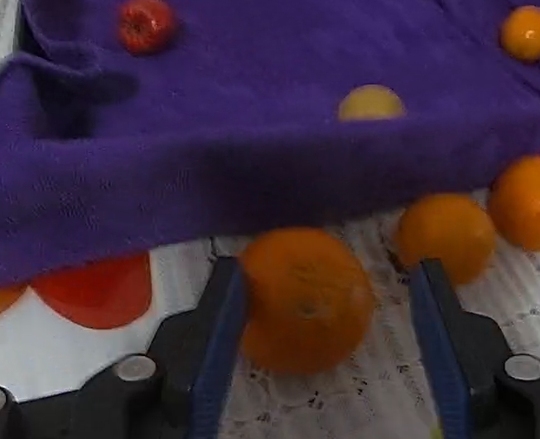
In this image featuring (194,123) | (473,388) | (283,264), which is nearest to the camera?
(473,388)

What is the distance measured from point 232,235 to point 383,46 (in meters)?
0.135

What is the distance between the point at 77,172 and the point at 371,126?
0.295 feet

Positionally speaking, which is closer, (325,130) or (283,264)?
(283,264)

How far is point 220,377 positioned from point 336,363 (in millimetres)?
53

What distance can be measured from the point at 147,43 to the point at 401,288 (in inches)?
5.35

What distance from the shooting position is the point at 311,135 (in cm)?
15.0

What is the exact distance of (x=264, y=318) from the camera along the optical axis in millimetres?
127

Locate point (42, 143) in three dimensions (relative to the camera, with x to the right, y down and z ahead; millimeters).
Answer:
(-62, -18, 126)

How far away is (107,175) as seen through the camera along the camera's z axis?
13.3 centimetres

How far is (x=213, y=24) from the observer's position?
0.726 ft

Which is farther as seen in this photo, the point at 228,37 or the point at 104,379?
the point at 228,37

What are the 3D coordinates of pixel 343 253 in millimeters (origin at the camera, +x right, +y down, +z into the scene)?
(20, 9, 136)

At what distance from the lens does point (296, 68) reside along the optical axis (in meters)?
0.216

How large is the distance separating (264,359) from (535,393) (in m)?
0.076

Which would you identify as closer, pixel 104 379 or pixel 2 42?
pixel 104 379

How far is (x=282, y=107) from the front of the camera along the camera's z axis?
20.1 centimetres

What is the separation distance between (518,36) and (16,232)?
0.871 ft

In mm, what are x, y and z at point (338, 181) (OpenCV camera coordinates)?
(22, -12, 164)

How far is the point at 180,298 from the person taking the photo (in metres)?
0.154

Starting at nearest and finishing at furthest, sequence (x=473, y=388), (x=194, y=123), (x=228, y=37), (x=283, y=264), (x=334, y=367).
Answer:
(x=473, y=388)
(x=283, y=264)
(x=334, y=367)
(x=194, y=123)
(x=228, y=37)

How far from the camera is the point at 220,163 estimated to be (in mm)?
145

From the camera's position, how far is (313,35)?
0.760 feet
